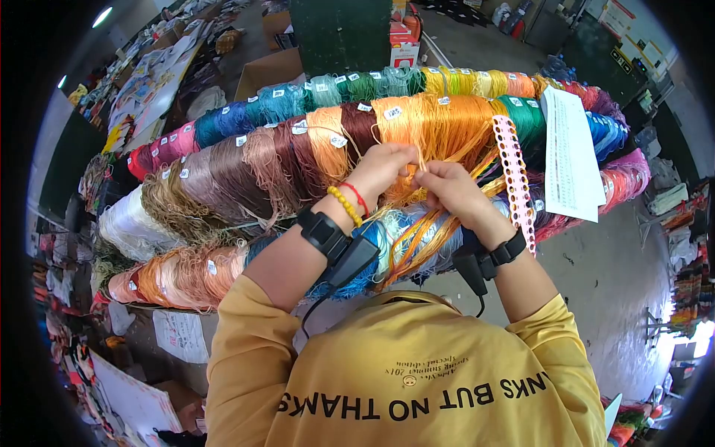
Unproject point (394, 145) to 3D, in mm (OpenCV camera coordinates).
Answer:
(25, -117, 305)

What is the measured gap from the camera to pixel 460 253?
27.8 centimetres

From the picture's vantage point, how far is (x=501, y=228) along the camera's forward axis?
0.815 feet

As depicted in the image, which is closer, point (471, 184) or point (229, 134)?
point (471, 184)

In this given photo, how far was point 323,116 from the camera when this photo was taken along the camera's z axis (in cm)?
31.5

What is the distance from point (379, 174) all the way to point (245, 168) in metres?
0.22

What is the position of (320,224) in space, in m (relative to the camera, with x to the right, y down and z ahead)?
(-0.061, -0.005, 0.248)

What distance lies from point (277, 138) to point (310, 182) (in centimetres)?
10.0

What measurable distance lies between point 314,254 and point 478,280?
20.6cm

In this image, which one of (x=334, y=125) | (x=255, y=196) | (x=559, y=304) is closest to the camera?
(x=559, y=304)

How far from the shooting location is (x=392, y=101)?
32.8 centimetres

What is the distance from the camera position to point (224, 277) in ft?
1.00

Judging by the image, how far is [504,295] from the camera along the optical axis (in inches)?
10.72

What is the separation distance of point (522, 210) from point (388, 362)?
34.1 centimetres

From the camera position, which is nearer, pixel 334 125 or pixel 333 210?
pixel 333 210

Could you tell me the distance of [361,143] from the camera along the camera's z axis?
0.34 meters

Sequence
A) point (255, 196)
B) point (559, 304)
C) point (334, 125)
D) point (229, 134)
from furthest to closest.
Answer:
point (229, 134) > point (255, 196) > point (334, 125) > point (559, 304)

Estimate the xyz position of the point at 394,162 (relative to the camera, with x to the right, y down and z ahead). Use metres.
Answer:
(0.022, -0.081, 0.272)

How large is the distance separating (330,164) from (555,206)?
0.45 meters

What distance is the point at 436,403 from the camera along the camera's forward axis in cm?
14.4

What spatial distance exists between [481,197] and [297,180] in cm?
31.5

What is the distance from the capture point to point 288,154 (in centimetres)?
33.1
